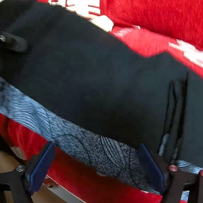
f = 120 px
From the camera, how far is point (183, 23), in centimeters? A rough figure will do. 29 cm.
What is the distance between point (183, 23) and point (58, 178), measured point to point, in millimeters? 559 mm.
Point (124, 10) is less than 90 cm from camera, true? Yes.
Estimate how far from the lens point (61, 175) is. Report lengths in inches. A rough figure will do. 7 in.
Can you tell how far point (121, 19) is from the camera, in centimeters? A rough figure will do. 41 cm.
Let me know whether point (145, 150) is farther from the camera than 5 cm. Yes.
